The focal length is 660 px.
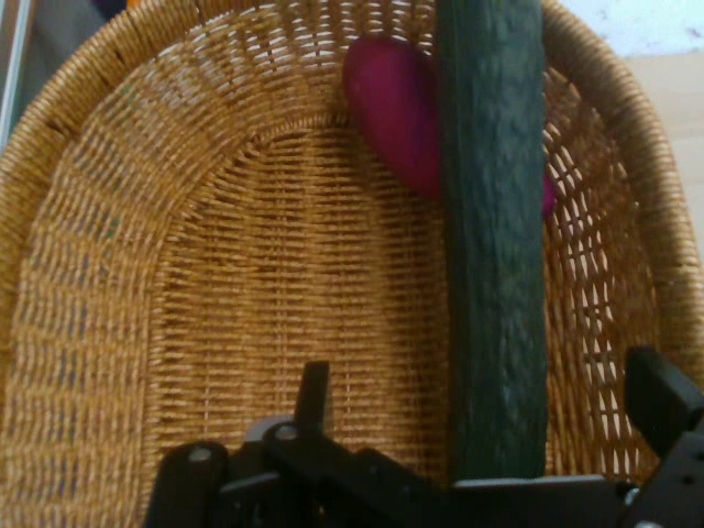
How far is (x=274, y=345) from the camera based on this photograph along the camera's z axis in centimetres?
29.5

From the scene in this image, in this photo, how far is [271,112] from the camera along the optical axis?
1.079ft

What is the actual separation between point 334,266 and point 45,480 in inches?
5.79

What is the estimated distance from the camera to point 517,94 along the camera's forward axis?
0.226 meters

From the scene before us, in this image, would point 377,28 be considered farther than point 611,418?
Yes

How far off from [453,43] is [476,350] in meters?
0.106

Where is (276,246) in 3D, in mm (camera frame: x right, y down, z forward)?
(-36, -8, 310)

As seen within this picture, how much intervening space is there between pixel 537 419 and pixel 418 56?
163mm

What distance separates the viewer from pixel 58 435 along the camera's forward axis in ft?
0.907

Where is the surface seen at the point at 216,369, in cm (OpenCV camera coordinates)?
(-6.0, 4.7, 29.4)

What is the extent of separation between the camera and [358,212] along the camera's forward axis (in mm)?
312

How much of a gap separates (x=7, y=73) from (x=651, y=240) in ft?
1.053

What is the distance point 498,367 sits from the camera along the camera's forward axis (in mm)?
225

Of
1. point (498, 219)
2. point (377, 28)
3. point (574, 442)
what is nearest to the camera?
point (498, 219)

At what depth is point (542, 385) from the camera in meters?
0.229

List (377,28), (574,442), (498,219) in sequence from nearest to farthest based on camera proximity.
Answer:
(498,219) → (574,442) → (377,28)

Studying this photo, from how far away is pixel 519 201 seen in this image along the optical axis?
227mm

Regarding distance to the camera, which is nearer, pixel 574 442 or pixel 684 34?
pixel 574 442

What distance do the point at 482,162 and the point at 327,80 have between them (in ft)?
0.412

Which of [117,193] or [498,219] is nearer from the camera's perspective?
[498,219]

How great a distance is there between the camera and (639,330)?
243mm

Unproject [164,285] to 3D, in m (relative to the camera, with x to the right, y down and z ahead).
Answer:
(-0.087, 0.010, 0.309)

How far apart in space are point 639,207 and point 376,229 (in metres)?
0.113
